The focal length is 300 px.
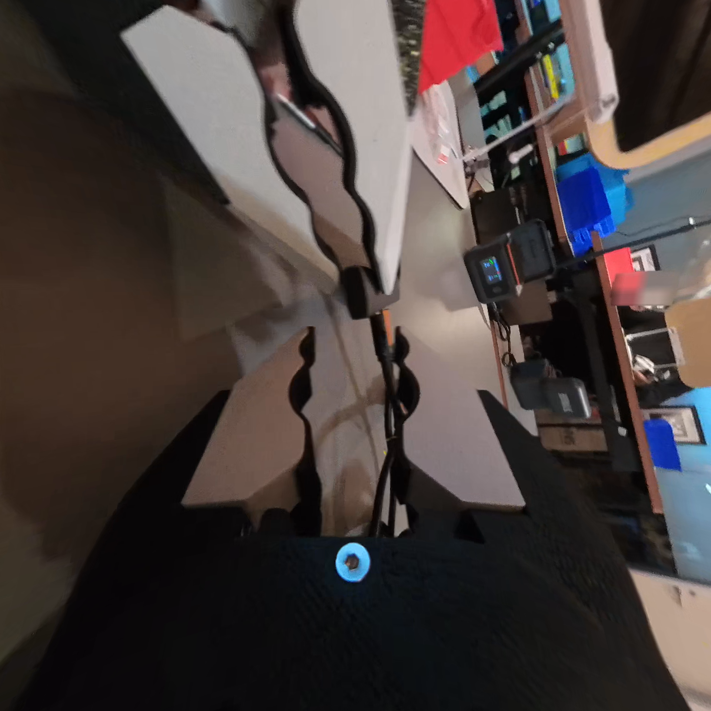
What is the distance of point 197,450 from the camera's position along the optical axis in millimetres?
75

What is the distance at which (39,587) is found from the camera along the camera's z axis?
0.269 feet

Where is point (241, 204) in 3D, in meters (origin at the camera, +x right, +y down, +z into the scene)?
(-0.037, -0.049, 0.096)

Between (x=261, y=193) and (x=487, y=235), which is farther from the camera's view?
(x=487, y=235)

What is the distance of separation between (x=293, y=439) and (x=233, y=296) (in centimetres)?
9.0

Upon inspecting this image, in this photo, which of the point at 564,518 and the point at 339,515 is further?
the point at 339,515

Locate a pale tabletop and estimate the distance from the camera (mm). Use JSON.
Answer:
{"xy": [434, 238], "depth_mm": 336}

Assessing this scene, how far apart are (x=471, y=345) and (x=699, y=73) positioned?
33.1 centimetres

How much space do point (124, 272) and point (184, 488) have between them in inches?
3.48

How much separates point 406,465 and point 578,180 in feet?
6.475

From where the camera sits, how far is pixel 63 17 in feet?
0.220

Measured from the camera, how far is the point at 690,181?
268.4cm

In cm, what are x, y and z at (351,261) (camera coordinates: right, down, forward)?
(-0.3, -6.7, 21.4)

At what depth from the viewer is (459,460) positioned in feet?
0.236

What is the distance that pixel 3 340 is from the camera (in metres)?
0.085

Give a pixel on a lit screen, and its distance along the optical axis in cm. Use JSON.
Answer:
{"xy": [492, 275], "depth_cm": 38.6}

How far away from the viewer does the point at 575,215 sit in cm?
147.7

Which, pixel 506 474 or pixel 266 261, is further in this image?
pixel 266 261

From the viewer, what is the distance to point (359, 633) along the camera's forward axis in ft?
0.140
